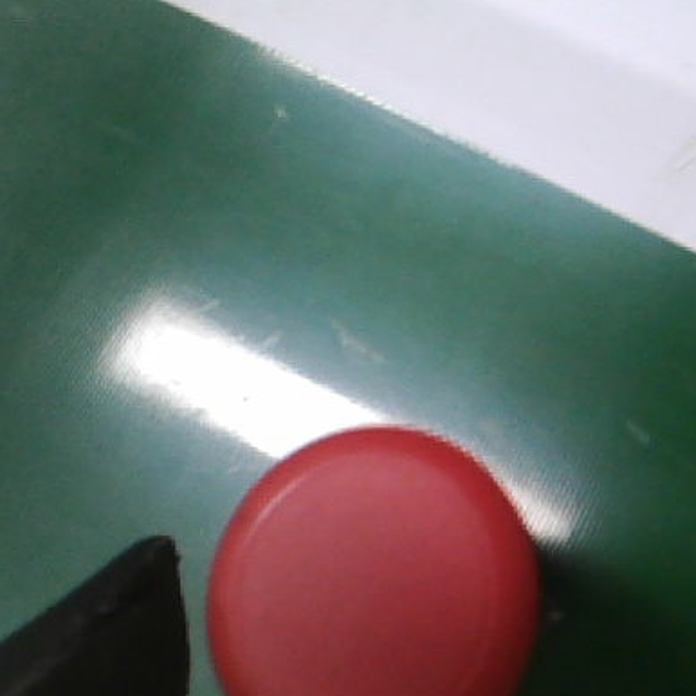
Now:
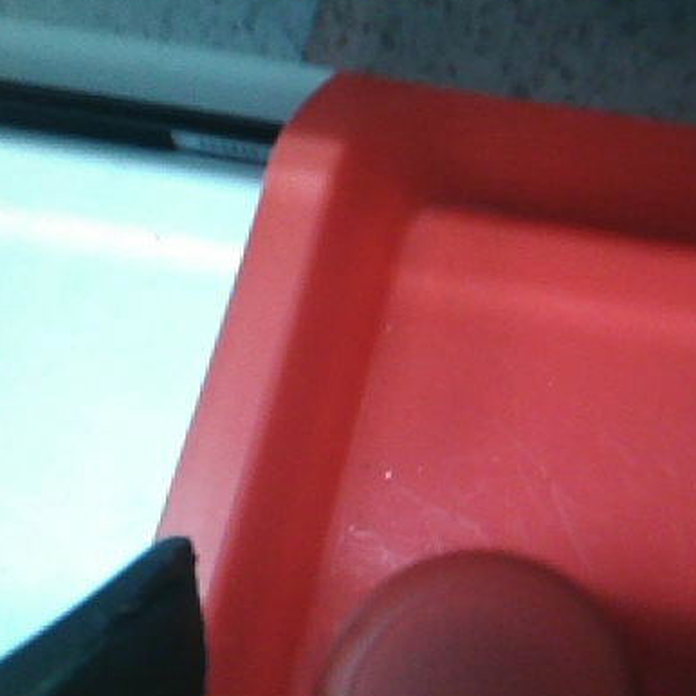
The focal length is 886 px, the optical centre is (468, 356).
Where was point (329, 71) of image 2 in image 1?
out of view
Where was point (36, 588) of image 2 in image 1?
out of view
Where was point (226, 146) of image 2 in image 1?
out of view
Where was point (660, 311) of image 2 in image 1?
out of view
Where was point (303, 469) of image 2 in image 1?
out of view
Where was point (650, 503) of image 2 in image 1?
out of view
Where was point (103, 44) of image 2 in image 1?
out of view
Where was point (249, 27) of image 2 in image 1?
out of view
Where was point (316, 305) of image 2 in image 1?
out of view
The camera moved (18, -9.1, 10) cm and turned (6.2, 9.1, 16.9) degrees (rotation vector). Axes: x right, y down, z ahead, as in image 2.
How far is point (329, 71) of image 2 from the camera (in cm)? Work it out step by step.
In image 1: out of view, so can't triangulate
Depth ≈ 15.8 cm
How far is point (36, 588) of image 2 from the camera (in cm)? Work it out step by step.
In image 1: out of view, so can't triangulate
Depth ≈ 17.8 cm
